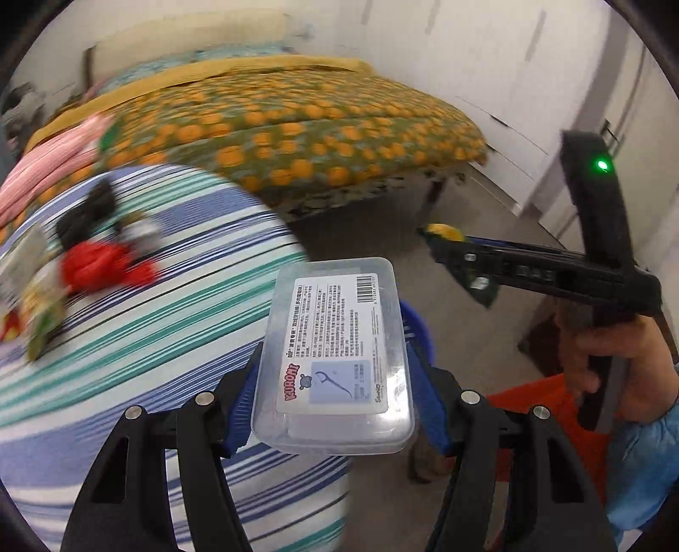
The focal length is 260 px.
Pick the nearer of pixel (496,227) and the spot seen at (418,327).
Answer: The spot seen at (418,327).
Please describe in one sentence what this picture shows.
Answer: A gripper in the foreground holds a translucent plastic box with a printed label beside a table with a striped covering, while a person's hand holds another black device on the right and a bed with a green and orange patterned cover stands in the background.
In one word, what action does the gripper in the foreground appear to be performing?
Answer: Holding
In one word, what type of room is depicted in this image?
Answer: Bedroom
